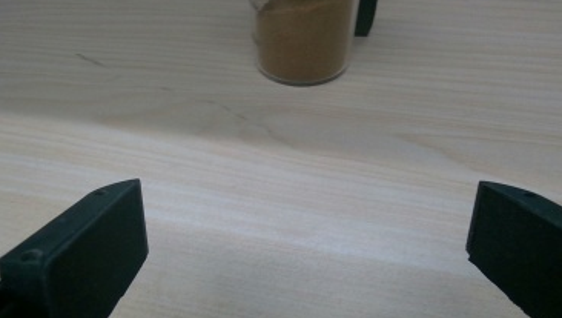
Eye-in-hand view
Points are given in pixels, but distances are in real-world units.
Work out how far the spot at pixel 280,76 is from the spot at pixel 95,128. The Euclidean distance from the spot at pixel 280,76 to the spot at pixel 95,128 measures 0.143 m.
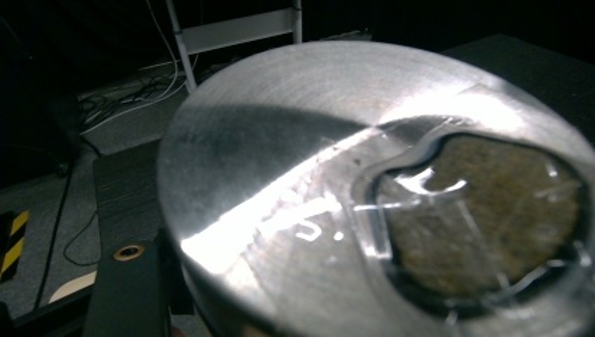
Work out how far the spot at pixel 295,34 is from the spot at pixel 126,295. The Euclidean distance from the spot at pixel 295,34 to the spot at pixel 126,295 measures 2.407 m.
